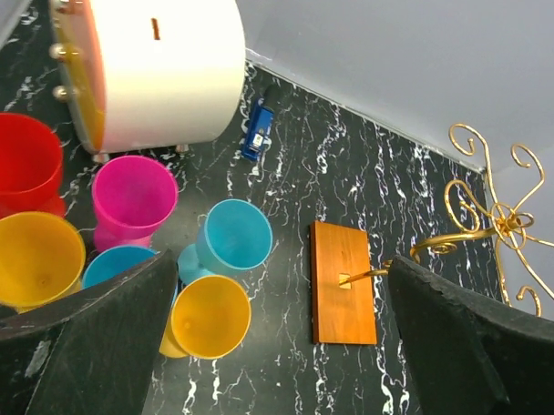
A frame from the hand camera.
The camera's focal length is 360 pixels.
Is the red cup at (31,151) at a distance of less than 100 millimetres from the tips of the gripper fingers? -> No
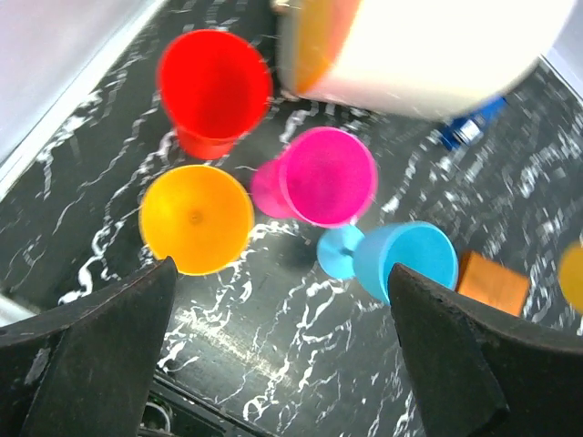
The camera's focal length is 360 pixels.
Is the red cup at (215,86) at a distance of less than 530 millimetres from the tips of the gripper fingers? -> Yes
